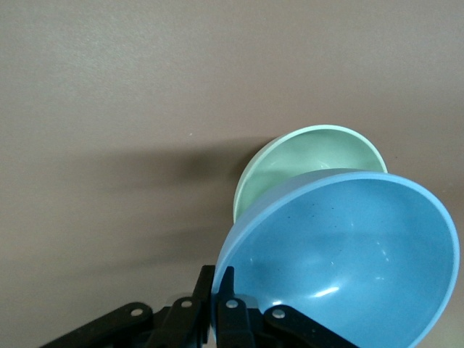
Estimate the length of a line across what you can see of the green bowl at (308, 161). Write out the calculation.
Physical size ≈ 11.1 cm
Edges: (237, 186), (370, 141)
Size in pixels = √((370 - 237)² + (186 - 141)²) = 140 px
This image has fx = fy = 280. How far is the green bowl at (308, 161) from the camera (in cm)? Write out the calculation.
Distance from the camera = focal length × physical size / size in pixels = 280 × 11.1 / 140 = 22.2 cm
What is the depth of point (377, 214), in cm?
16.4
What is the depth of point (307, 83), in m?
0.25
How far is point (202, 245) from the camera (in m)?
0.26
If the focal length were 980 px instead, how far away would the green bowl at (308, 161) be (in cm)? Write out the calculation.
Distance from the camera = focal length × physical size / size in pixels = 980 × 11.1 / 140 = 77.7 cm
